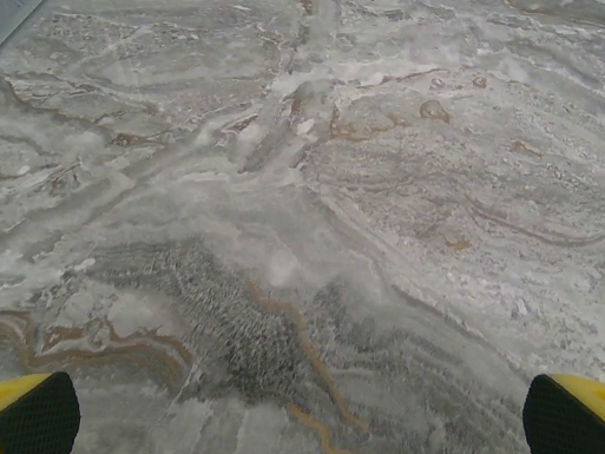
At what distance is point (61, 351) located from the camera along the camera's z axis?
15.0cm

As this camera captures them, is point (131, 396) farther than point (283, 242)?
No

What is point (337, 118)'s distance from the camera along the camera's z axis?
21.5 centimetres

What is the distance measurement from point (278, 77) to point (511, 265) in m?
0.142

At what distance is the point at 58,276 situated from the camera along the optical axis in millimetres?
167

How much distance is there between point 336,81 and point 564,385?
0.598 feet

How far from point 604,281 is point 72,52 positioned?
275 mm

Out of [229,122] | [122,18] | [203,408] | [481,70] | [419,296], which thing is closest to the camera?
[203,408]

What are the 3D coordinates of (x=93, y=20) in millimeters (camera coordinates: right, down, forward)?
(-125, -123, 271)

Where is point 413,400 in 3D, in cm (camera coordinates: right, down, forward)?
(3.3, 5.2, 14.0)

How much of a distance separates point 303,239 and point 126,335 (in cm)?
7.1

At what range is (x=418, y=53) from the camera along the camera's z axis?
24.5cm

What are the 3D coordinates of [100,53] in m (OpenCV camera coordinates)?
(-0.111, -0.095, 0.250)

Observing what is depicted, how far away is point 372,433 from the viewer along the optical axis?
0.135 metres

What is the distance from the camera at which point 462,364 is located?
146 mm

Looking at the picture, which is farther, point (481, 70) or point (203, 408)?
point (481, 70)

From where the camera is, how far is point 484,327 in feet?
0.505

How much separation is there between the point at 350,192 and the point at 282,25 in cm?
13.0

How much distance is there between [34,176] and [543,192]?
0.699 feet

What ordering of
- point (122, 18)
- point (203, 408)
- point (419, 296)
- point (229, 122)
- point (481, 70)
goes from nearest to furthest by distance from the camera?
point (203, 408) → point (419, 296) → point (229, 122) → point (481, 70) → point (122, 18)

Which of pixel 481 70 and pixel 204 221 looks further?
pixel 481 70

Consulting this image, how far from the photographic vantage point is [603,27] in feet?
0.846

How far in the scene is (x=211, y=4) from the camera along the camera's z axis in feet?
0.918
